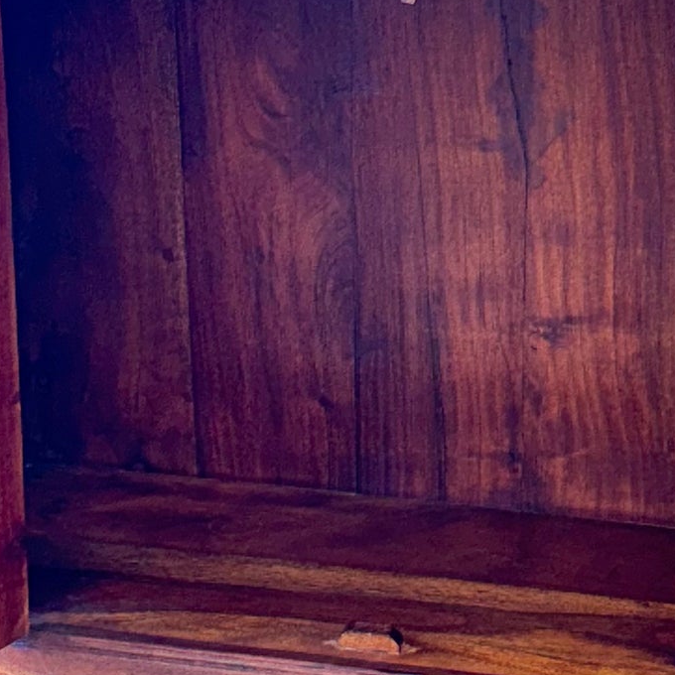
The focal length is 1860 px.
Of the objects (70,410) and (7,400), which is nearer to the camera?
(7,400)

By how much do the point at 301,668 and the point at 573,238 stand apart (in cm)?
54

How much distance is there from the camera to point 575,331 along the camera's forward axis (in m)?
1.97

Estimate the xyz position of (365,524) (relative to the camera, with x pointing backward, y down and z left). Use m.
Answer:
(-1.99, 0.20, -0.03)

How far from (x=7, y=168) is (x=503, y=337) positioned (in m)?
0.60

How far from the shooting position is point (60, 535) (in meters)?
1.96

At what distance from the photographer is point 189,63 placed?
76.4 inches

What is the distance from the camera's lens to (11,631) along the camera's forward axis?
1761 mm

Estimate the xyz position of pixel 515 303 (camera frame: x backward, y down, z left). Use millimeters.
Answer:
(-1985, -37, -191)

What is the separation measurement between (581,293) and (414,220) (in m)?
0.19

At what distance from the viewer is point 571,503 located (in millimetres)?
2037

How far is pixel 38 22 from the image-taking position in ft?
6.40

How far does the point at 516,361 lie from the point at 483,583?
0.88 ft

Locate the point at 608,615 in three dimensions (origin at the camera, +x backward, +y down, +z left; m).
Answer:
(-1.79, 0.26, -0.26)

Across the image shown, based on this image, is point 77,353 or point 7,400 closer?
point 7,400

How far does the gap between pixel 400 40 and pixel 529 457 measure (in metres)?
0.48

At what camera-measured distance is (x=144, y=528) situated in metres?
1.98

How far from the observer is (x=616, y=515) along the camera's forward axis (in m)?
2.02

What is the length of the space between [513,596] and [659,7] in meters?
0.60

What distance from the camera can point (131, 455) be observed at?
2.14 meters
